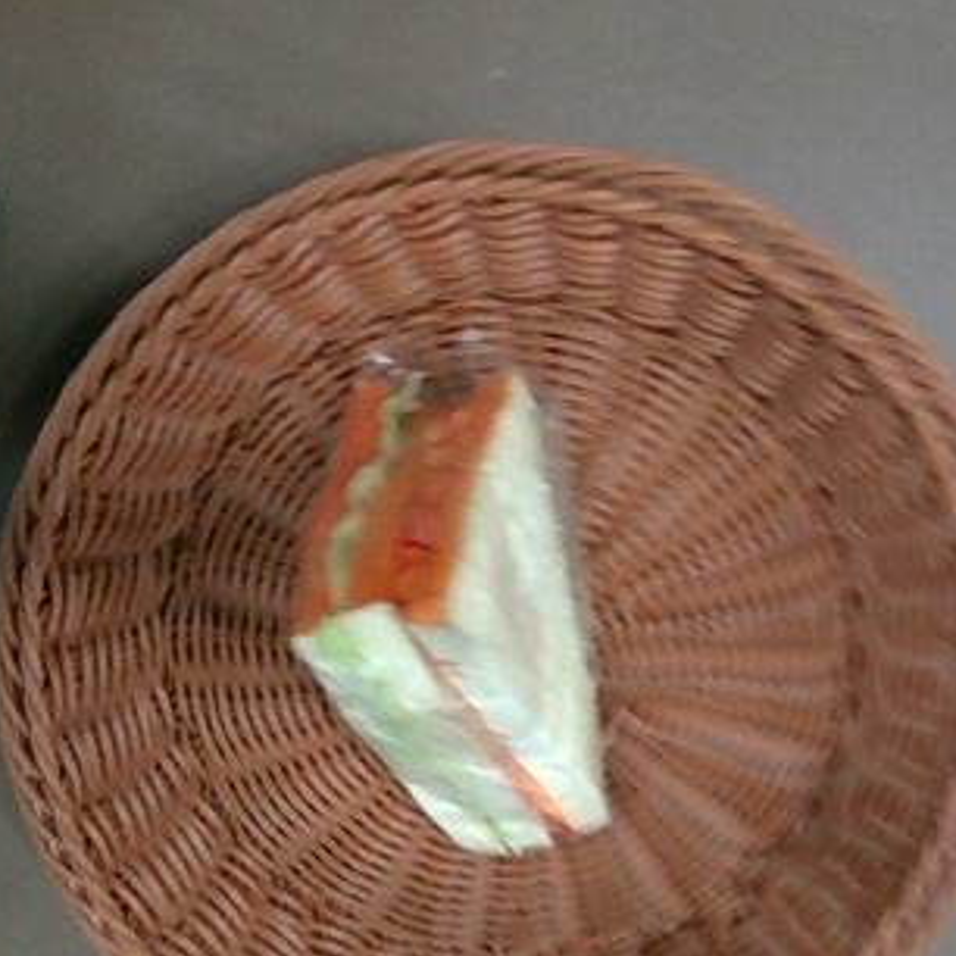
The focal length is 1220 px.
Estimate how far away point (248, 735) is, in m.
0.386
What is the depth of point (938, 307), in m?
0.373
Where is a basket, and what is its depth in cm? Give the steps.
Location: (826, 620)
Opposite edges: (89, 929), (930, 354)
Apparent size = sqrt((930 - 89)^2 + (929 - 354)^2) = 1019 px
Real size ≈ 29.0 cm
Depth = focal length * real size / apparent size = 1220 * 29.0 / 1019 = 34.7 cm
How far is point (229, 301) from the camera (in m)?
0.330
